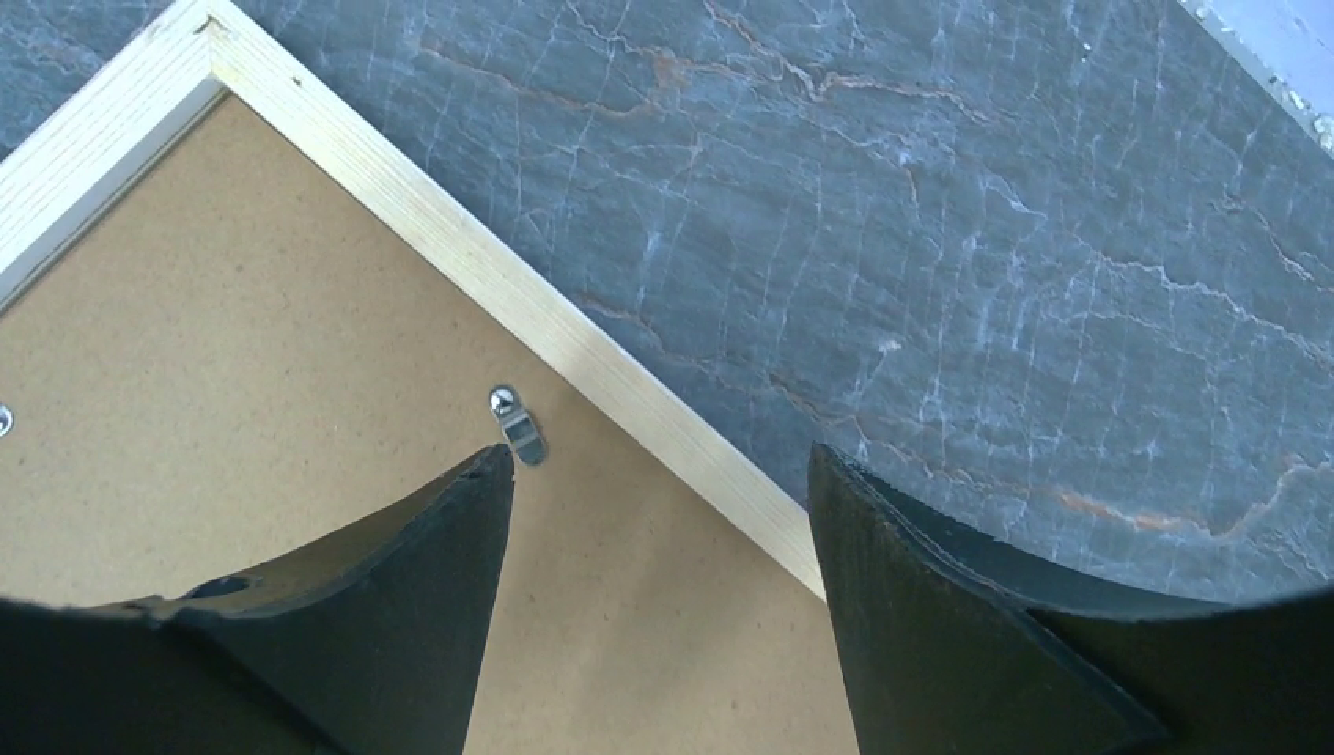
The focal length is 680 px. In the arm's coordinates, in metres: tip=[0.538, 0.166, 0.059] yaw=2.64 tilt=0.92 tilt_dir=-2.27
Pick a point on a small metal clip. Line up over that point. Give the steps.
Small metal clip: at (526, 441)
Where the gripper would land: (624, 444)
Error right in the picture ≈ -0.026 m
Error up in the picture ≈ 0.002 m
Picture right, in the arm's axes = (cos(yaw), sin(yaw)) = (cos(2.64), sin(2.64)) = (-0.877, 0.481)
Picture up, in the arm's axes = (-sin(yaw), cos(yaw)) = (-0.481, -0.877)
Move = error right * picture right + error up * picture up = -0.026 * (-0.877, 0.481) + 0.002 * (-0.481, -0.877) = (0.022, -0.014) m
New position = tip + move = (0.538, 0.166) + (0.022, -0.014) = (0.560, 0.152) m
Length of the move = sqrt(0.022^2 + (-0.014)^2) = 0.026 m
Lined up before the move (within 0.02 m)? 0.026 >= 0.02, so no
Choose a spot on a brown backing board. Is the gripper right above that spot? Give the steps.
Brown backing board: at (252, 365)
Where the gripper would land: (624, 444)
Error right in the picture ≈ -0.092 m
Error up in the picture ≈ 0.022 m
Picture right, in the arm's axes = (cos(yaw), sin(yaw)) = (cos(2.64), sin(2.64)) = (-0.877, 0.481)
Picture up, in the arm's axes = (-sin(yaw), cos(yaw)) = (-0.481, -0.877)
Move = error right * picture right + error up * picture up = -0.092 * (-0.877, 0.481) + 0.022 * (-0.481, -0.877) = (0.070, -0.064) m
New position = tip + move = (0.538, 0.166) + (0.070, -0.064) = (0.608, 0.102) m
Length of the move = sqrt(0.070^2 + (-0.064)^2) = 0.095 m
Lined up (within 0.02 m)? 0.095 >= 0.02, so no
